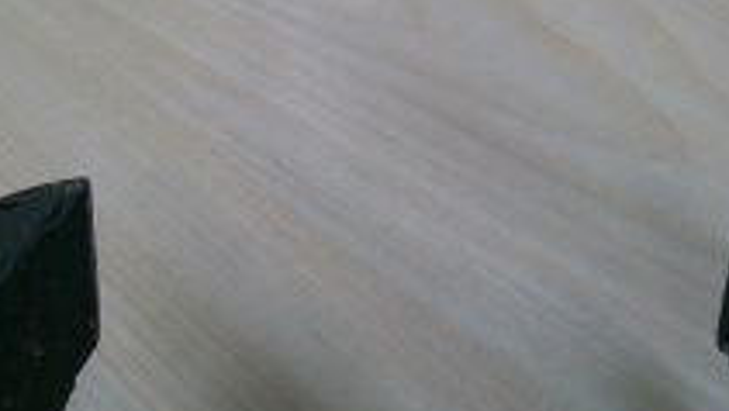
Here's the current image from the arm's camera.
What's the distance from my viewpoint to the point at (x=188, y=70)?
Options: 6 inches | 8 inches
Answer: 6 inches
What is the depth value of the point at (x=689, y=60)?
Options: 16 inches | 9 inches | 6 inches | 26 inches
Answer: 6 inches
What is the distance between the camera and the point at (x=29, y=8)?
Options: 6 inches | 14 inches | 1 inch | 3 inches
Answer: 6 inches
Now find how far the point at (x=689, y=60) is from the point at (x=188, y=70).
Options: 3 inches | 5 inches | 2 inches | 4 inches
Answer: 4 inches
